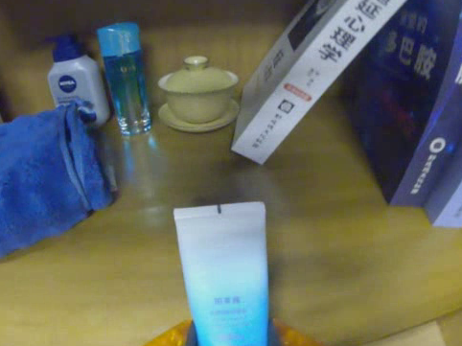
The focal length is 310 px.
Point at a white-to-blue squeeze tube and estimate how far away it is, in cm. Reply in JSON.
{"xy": [224, 282], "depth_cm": 12.5}
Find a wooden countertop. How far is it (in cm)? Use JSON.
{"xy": [364, 263], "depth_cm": 20.7}
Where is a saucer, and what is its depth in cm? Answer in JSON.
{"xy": [187, 126], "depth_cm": 31.4}
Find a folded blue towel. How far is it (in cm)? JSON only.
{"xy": [10, 187], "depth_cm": 17.6}
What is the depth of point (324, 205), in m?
0.250
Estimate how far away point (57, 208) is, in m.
0.200
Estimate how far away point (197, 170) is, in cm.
28.3
